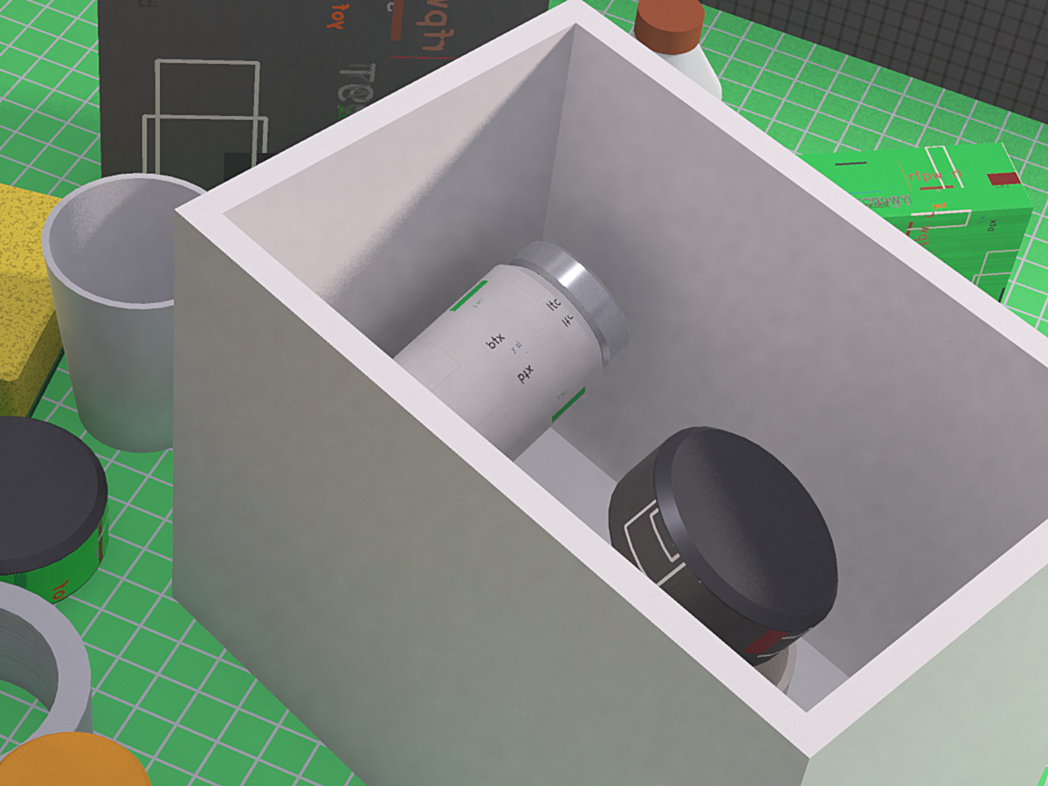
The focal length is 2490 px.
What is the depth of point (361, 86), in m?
1.121
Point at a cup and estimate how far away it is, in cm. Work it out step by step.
Pixel: (110, 337)
Edge pixels: (94, 437), (129, 174)
Apparent size = sqrt((129 - 94)**2 + (437 - 174)**2) = 265 px
True size ~ 11.7 cm
Distance from the camera = focal length * true size / apparent size = 2490 * 11.7 / 265 = 109.9 cm
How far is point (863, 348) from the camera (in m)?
0.932
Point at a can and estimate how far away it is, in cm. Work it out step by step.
Pixel: (727, 539)
Edge pixels: (644, 459), (827, 616)
Apparent size = sqrt((827 - 644)**2 + (616 - 459)**2) = 241 px
True size ~ 8.6 cm
Distance from the camera = focal length * true size / apparent size = 2490 * 8.6 / 241 = 88.9 cm
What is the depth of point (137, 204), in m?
1.061
